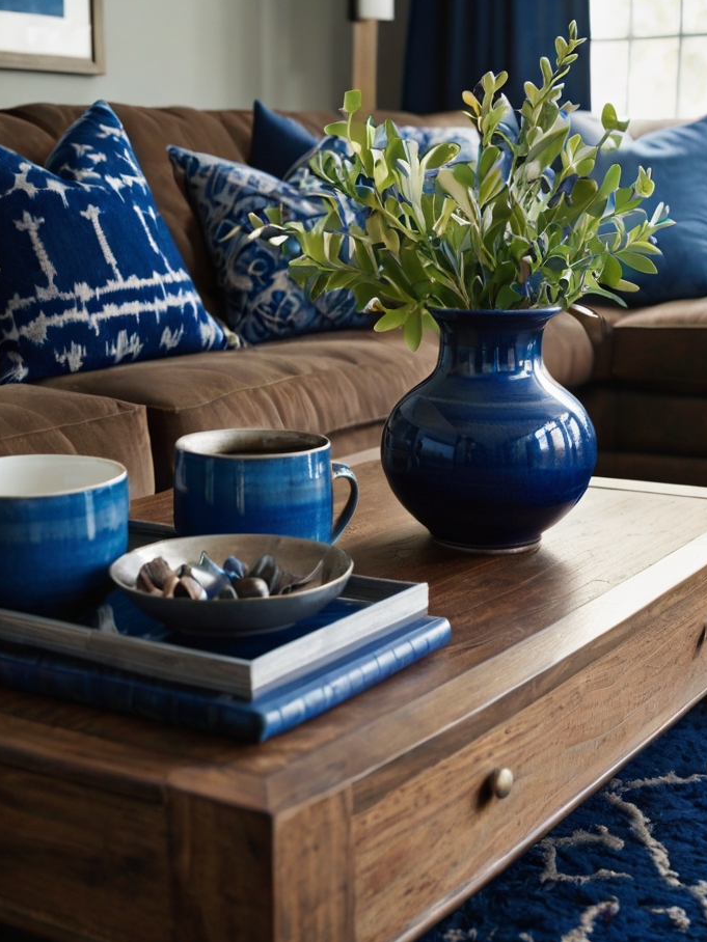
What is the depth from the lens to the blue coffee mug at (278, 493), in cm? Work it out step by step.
Edge pixels: (174, 479), (359, 489)
Real size across the line of sight ≈ 17.8 cm
Size in pixels = √((359 − 174)² + (489 − 479)²) = 185 px
Focal length ≈ 1310 px
Depth = focal length × real size / size in pixels = 1310 × 17.8 / 185 = 126.0 cm
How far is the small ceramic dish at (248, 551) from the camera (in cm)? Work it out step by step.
Edge pixels: (109, 572), (352, 572)
Real size across the line of sight ≈ 20.0 cm
Size in pixels = 352 − 109 = 243 px
Depth = focal length × real size / size in pixels = 1310 × 20.0 / 243 = 107.8 cm
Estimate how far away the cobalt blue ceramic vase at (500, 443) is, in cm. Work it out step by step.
Edge pixels: (488, 310), (488, 549)
Real size across the line of sight ≈ 26.8 cm
Size in pixels = 549 − 310 = 239 px
Depth = focal length × real size / size in pixels = 1310 × 26.8 / 239 = 146.9 cm
